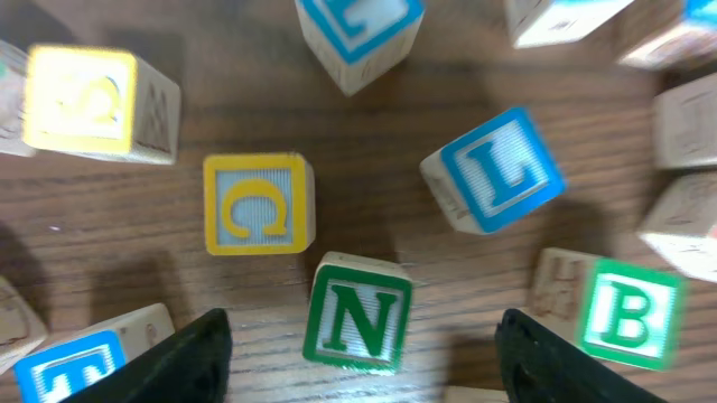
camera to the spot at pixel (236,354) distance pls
~13.5 cm.

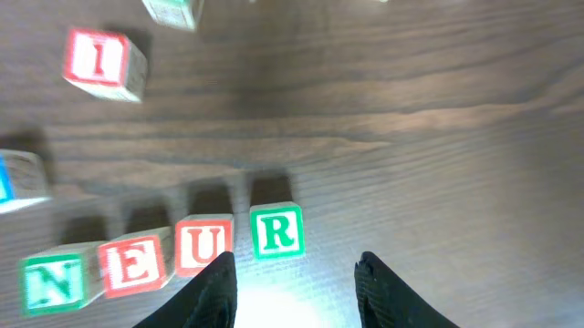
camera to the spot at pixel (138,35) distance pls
~19.5 cm.

